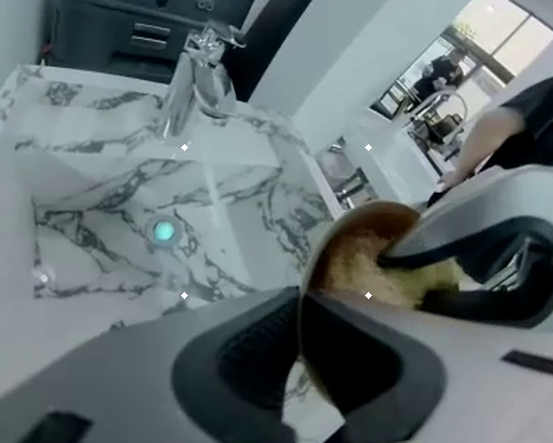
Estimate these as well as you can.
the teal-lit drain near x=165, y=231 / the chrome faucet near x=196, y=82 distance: 26.1 cm
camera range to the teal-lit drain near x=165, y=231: 35.1 cm
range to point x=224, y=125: 34.4 cm
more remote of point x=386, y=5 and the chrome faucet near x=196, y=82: point x=386, y=5
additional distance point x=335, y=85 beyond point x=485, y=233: 35.2 cm
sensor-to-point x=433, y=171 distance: 94.2 cm
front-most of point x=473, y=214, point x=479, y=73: point x=473, y=214
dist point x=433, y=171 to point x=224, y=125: 106.5 cm
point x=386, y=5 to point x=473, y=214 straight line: 44.8 cm
